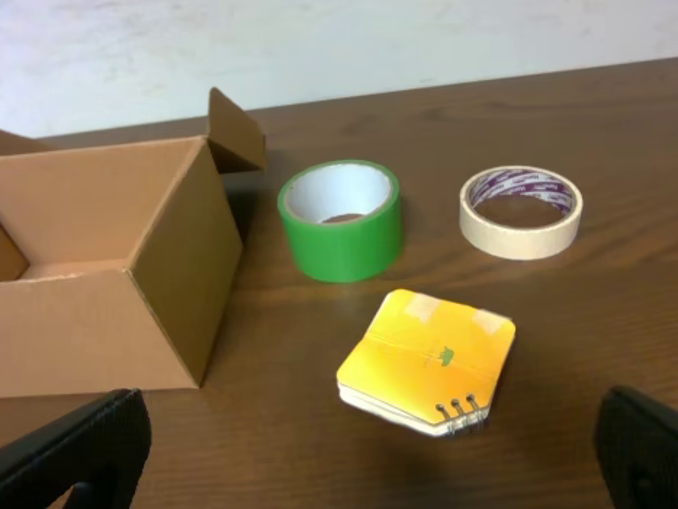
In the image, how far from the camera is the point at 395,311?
0.294 metres

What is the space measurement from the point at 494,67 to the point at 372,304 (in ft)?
1.328

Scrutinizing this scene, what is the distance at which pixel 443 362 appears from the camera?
26.0 centimetres

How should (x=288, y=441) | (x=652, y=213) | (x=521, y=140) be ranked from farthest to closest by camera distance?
(x=521, y=140) > (x=652, y=213) > (x=288, y=441)

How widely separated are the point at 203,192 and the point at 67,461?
0.855 feet

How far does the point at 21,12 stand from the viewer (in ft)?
1.775

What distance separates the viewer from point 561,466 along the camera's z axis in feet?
0.732

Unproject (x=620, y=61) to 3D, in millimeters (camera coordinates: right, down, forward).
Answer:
(356, -243, 567)

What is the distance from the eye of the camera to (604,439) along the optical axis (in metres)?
0.090

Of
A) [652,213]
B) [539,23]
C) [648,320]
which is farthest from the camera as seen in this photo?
[539,23]

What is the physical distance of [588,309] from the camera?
0.291 meters

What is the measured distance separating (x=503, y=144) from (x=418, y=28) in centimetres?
19.2

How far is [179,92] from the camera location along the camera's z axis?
599mm

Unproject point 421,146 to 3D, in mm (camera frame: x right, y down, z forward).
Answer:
(86, -111, 480)

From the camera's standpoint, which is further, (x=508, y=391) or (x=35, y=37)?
(x=35, y=37)

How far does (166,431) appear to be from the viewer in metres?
0.274

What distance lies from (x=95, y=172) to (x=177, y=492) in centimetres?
23.1

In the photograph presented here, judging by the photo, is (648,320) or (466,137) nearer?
(648,320)

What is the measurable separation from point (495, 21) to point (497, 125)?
14.7cm

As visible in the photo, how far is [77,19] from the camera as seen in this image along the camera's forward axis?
0.545 m

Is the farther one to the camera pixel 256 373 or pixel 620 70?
pixel 620 70

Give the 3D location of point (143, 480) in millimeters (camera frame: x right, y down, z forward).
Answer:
(-102, 119, 254)

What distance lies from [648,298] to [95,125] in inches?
25.52
